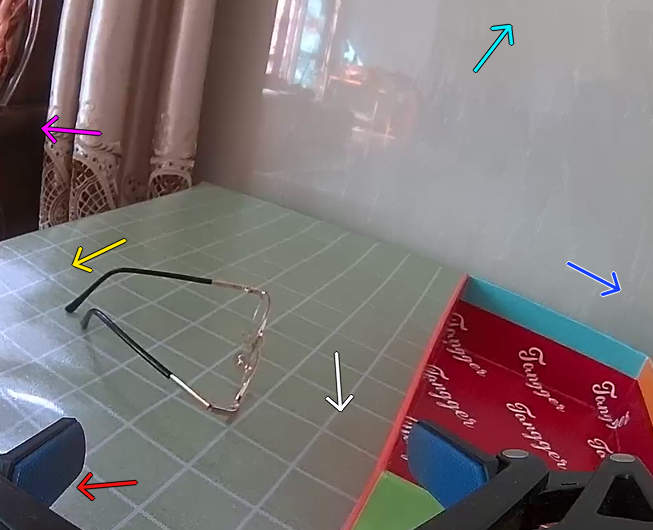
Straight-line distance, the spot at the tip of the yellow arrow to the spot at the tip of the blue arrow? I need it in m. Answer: 0.549 metres.
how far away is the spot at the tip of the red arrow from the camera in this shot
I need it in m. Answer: 0.167 metres.
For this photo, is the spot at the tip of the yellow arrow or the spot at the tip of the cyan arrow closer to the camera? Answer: The spot at the tip of the yellow arrow.
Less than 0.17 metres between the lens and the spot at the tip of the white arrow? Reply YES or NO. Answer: NO.
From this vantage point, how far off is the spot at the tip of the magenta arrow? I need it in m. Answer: 0.607 metres.
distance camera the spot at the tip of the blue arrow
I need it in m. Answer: 0.496 metres.
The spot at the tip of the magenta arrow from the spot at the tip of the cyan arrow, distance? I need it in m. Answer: 0.624 metres.
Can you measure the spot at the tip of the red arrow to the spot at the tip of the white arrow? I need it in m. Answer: 0.146 metres.
